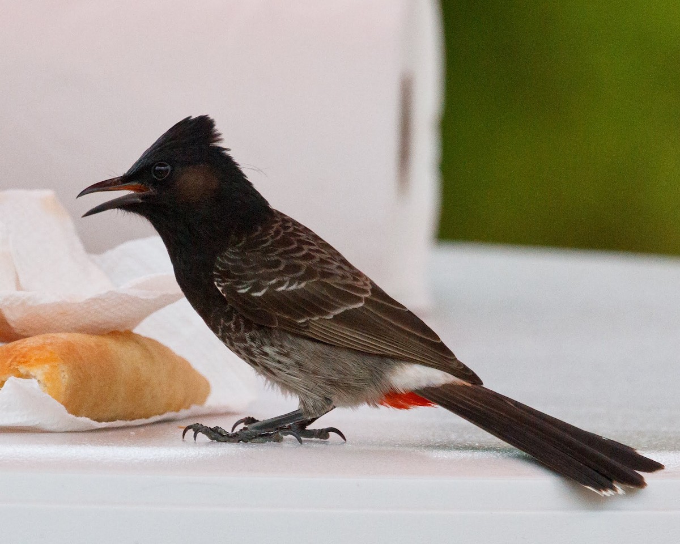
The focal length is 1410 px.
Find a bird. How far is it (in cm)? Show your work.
Location: (322, 315)
Endpoints: (105, 180), (611, 494)
Size in pixels = sqrt((611 - 105)**2 + (494 - 180)**2) = 596 px
Actual size ~ 18.4 cm
Depth = focal length * actual size / size in pixels = 1410 * 18.4 / 596 = 43.5 cm
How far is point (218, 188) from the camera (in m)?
0.44
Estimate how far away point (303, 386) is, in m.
0.44
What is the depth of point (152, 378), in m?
0.45
